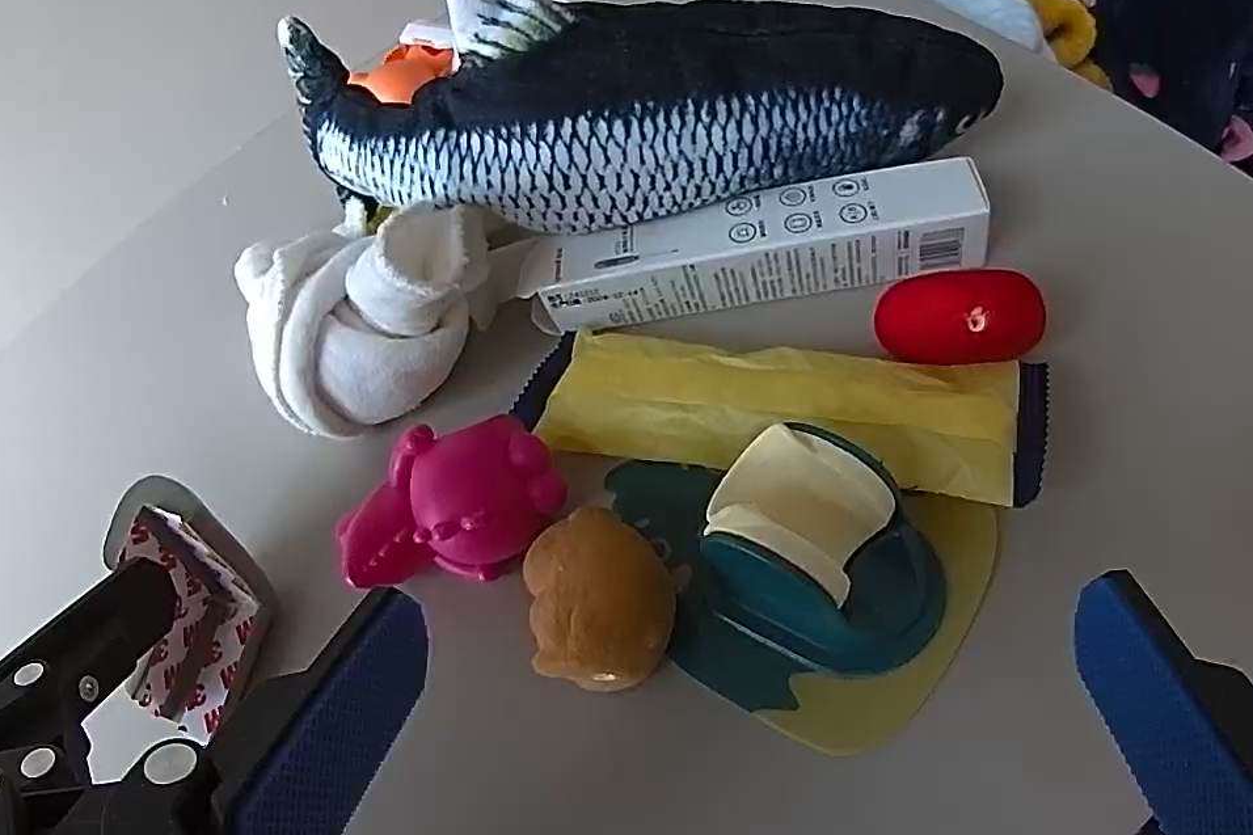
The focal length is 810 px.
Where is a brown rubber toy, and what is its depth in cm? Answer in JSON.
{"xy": [600, 585], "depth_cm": 18.0}
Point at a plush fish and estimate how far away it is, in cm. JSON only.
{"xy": [578, 118], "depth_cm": 20.7}
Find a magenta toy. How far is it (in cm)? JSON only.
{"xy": [462, 502], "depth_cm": 19.1}
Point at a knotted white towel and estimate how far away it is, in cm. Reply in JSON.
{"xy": [353, 325], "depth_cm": 22.4}
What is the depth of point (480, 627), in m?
0.208
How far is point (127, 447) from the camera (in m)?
0.268
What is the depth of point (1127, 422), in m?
0.215
